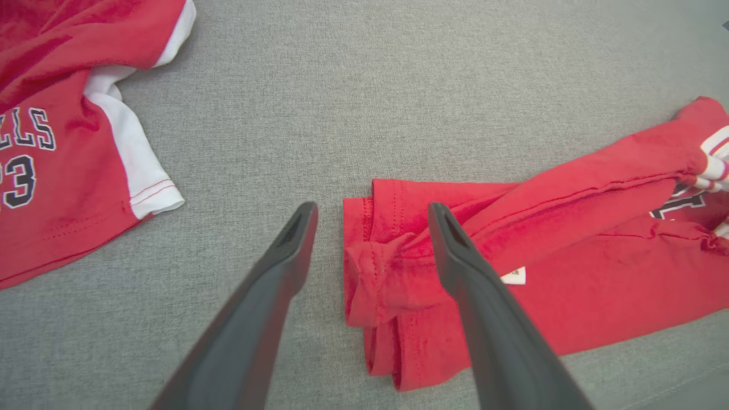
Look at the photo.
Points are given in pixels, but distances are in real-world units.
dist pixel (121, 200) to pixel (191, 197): 0.04 m
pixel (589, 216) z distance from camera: 0.17 m
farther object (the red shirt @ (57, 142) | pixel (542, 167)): Pixel (542, 167)
